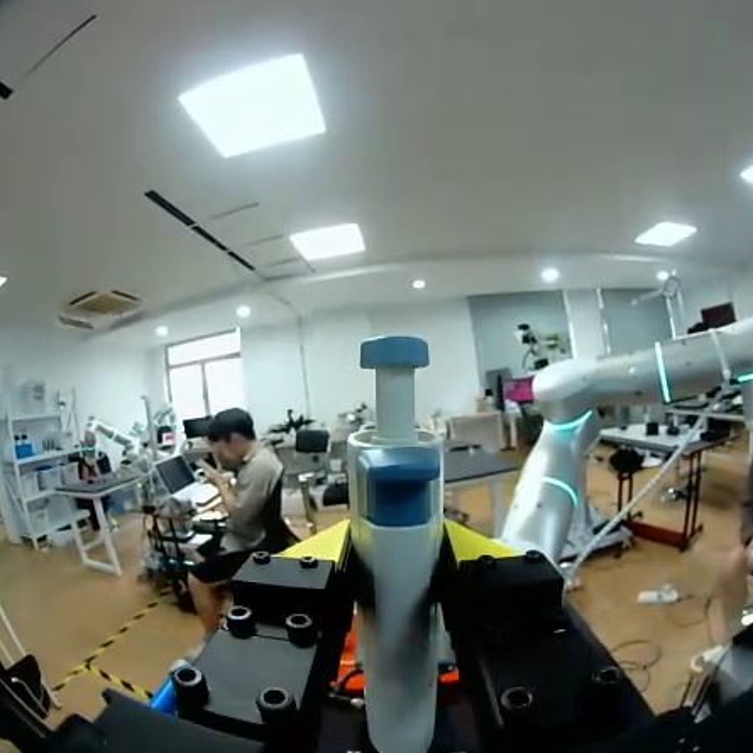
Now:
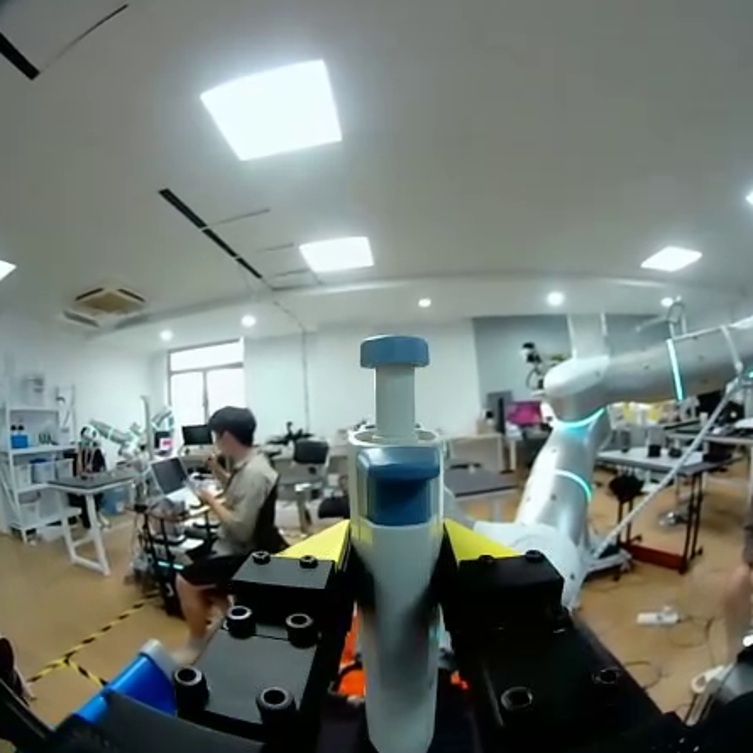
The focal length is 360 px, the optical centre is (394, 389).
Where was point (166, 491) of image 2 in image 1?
[172, 490]
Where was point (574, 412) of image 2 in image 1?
[562, 414]
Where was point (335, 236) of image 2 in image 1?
[325, 224]
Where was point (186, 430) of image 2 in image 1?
[188, 424]
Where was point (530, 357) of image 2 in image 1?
[525, 339]
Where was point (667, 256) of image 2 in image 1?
[661, 231]
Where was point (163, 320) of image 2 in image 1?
[158, 317]
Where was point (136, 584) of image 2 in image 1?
[149, 583]
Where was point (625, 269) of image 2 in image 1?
[619, 245]
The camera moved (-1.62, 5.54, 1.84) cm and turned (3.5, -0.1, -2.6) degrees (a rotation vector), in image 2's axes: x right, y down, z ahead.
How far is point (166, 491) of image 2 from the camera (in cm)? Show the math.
Match in image 1: (172, 490)
Lens distortion: too large to triangulate
Depth ≈ 174.8 cm
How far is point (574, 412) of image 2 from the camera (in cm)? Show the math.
Match in image 1: (562, 414)
Lens distortion: too large to triangulate
Depth ≈ 56.2 cm
